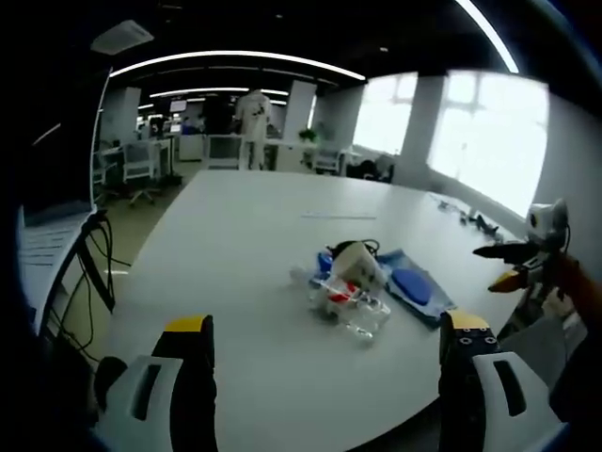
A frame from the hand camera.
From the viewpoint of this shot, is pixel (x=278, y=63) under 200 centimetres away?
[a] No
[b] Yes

a

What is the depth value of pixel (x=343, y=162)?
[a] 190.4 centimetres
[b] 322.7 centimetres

b

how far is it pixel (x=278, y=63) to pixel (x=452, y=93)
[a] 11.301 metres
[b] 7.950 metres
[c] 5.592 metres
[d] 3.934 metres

d

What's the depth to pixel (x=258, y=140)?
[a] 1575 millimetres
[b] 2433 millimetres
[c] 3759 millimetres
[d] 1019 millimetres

b

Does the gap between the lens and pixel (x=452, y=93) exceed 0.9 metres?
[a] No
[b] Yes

b

